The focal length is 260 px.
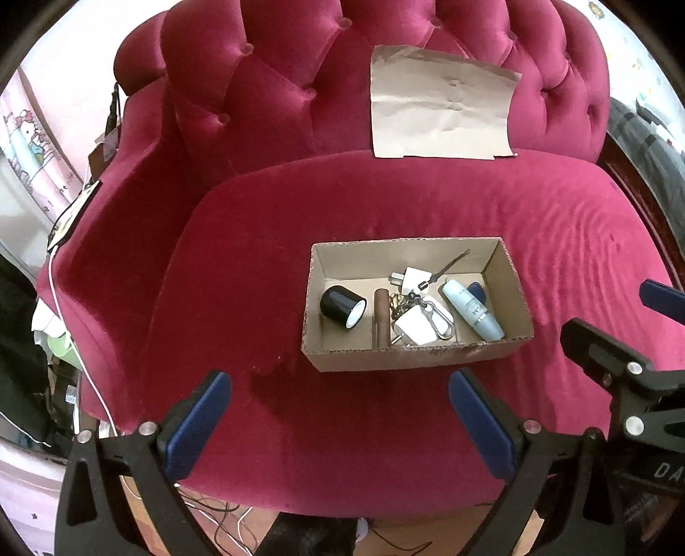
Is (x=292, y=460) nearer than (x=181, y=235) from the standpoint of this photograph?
Yes

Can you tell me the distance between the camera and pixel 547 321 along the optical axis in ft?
0.851

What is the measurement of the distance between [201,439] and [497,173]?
541 mm

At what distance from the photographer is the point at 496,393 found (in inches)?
9.30

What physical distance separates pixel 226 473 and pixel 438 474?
235 millimetres

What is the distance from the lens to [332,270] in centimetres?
30.8

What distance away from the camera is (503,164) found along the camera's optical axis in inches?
15.76

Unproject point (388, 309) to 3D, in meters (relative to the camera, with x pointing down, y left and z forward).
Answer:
(0.016, -0.055, 0.291)

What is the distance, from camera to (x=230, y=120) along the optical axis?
1.381 ft

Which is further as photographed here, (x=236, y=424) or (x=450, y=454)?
(x=236, y=424)

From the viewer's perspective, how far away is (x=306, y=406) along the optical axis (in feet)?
0.859

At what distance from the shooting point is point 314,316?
10.32 inches

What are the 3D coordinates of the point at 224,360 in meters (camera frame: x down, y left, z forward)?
(0.081, 0.141, 0.297)

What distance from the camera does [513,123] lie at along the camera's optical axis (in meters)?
0.393

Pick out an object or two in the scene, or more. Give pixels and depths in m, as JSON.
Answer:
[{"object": "open cardboard box", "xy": [411, 357], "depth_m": 0.228}, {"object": "flat cardboard sheet", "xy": [441, 116], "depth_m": 0.403}, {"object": "light blue bottle", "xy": [471, 308], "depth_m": 0.257}, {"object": "red tufted armchair", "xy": [299, 205], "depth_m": 0.408}, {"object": "black cylinder", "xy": [340, 306], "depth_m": 0.273}, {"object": "brown stick", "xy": [381, 317], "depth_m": 0.283}]

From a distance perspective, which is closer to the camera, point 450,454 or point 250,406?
point 450,454

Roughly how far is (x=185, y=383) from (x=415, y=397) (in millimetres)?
282

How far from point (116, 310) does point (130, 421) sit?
0.550 feet
